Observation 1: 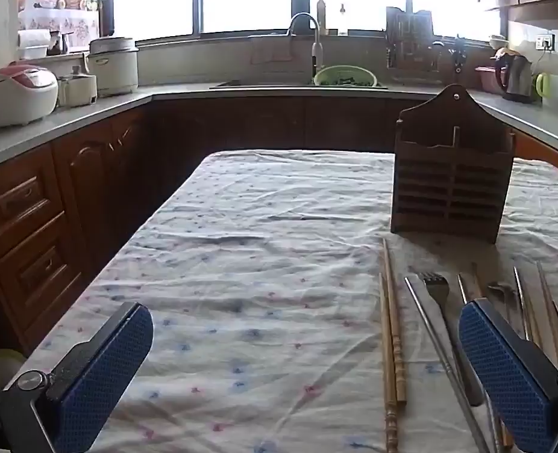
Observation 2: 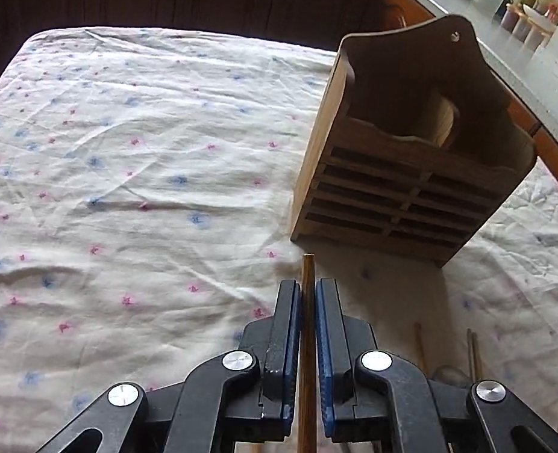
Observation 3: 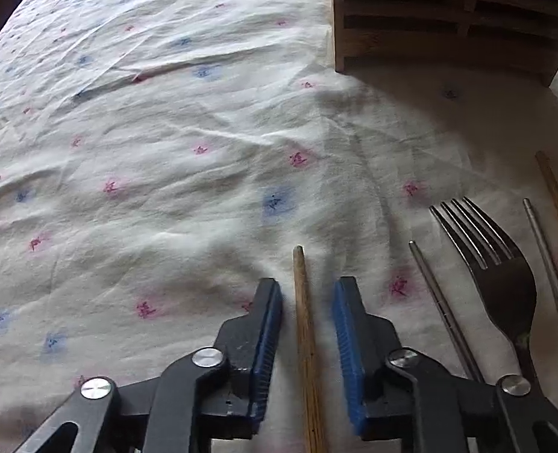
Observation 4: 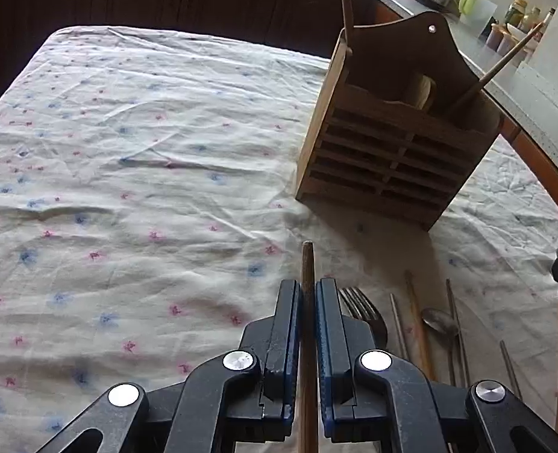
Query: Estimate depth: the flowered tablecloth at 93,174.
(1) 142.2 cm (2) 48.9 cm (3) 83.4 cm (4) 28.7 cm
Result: 4
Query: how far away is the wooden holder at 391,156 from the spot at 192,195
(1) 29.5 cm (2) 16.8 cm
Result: 2
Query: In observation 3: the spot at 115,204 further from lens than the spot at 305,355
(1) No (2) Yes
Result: 2
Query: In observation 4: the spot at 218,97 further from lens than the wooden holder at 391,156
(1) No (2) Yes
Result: 2
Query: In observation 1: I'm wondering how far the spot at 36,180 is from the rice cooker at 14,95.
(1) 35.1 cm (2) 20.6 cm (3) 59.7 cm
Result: 1
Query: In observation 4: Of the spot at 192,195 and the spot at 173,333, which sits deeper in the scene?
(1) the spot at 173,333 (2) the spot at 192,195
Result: 2
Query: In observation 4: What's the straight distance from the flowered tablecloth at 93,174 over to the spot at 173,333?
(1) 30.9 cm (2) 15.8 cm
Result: 2
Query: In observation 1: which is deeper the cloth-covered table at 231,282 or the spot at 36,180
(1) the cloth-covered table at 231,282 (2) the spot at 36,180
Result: 2
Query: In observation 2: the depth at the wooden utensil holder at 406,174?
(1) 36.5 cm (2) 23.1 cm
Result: 2
